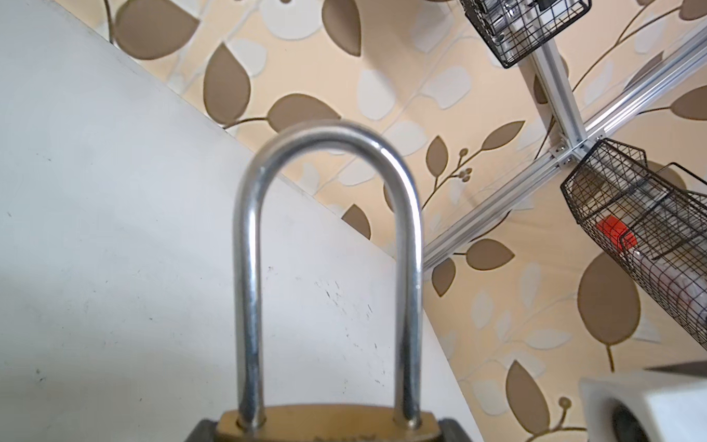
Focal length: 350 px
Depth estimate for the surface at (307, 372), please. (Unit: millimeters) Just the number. 311
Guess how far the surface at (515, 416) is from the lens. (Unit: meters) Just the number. 0.584
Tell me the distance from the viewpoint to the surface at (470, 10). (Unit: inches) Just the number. 16.7
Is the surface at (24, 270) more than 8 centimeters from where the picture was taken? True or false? true
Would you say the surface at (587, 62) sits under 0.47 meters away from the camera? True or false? false
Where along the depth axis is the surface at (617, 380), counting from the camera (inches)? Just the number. 4.3
